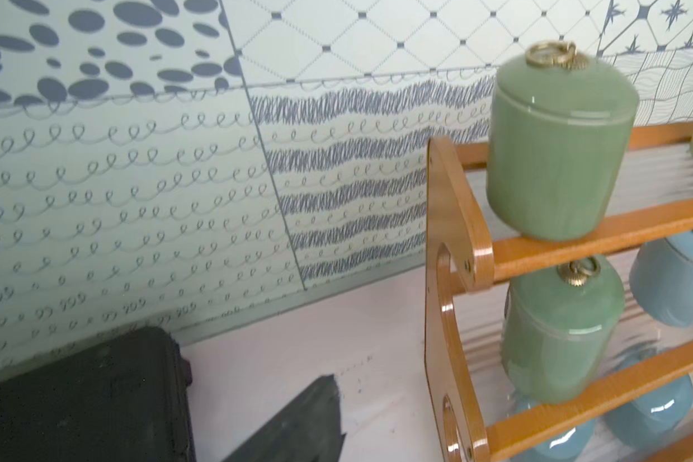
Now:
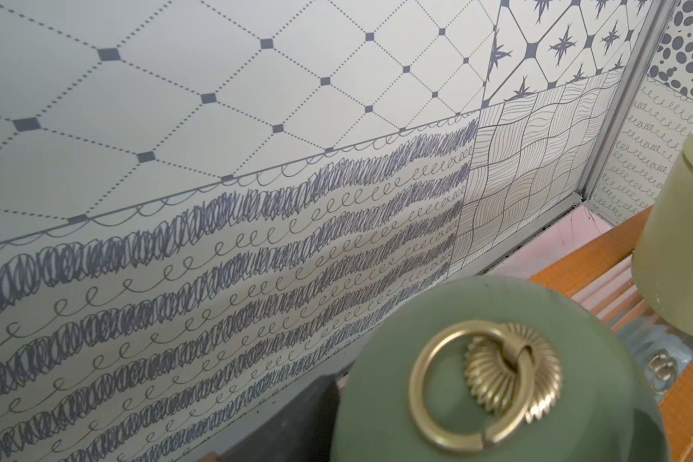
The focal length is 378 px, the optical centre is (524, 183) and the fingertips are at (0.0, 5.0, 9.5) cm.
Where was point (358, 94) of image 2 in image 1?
[511, 27]
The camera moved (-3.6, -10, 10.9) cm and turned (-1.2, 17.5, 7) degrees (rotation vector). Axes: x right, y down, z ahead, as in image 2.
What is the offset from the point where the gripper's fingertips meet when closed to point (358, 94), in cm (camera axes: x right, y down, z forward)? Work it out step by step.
Match in image 1: (511, 27)
Lens distortion: small, but non-square pixels can throw off triangulation
Estimated depth ≈ 29.3 cm
Right of the camera ≈ -12.9 cm
Down from the camera ≈ -6.4 cm
From the fingertips = (right, down, depth) - fingertips = (-12.9, -6.4, 29.3) - (0.0, 5.0, 9.5) = (-12.9, -11.4, 19.8) cm
Would closing now pinch that exact spot? no
